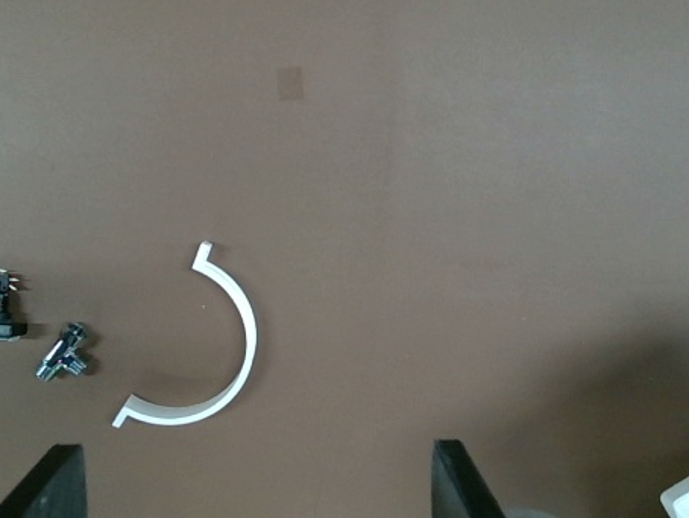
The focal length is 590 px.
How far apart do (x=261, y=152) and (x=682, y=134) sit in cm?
39.5

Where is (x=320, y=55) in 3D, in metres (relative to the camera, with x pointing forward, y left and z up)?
(0.531, 0.022, 0.187)

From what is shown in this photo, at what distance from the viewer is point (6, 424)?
0.554 metres

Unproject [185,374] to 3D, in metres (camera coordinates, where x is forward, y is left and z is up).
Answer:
(0.562, 0.153, -0.111)

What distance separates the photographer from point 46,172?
0.524 metres

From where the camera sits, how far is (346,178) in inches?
21.61

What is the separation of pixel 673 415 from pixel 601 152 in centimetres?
26.9

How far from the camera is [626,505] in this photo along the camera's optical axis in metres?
0.616

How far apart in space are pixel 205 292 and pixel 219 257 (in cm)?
3.6

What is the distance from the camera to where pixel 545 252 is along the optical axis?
575 millimetres

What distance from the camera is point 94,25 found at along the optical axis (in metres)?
0.510

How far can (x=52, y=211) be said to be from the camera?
1.739 ft

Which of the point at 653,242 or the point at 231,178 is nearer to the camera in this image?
the point at 231,178

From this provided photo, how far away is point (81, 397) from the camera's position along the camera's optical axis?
55.6 cm

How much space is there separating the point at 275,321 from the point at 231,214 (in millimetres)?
109

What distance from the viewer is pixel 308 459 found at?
58.4 cm

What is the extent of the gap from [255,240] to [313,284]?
0.225ft

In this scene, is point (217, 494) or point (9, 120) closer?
point (9, 120)

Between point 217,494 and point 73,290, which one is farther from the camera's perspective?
point 217,494

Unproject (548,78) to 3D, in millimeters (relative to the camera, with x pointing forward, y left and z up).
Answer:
(552, -188, 168)

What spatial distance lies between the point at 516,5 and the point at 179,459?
536 millimetres
